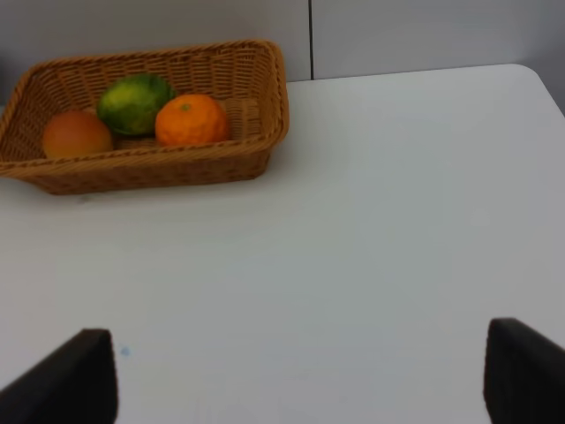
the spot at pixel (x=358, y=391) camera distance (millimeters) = 392
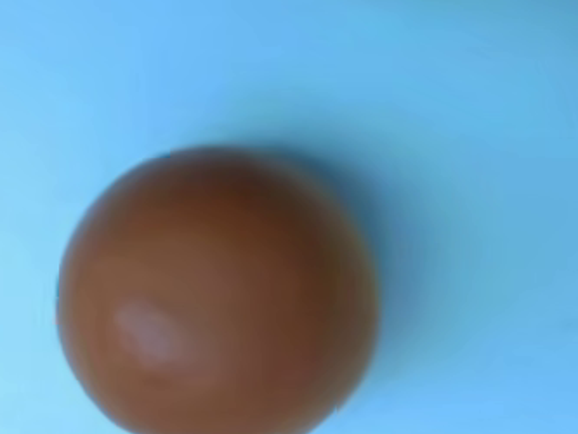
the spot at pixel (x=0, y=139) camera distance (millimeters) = 261
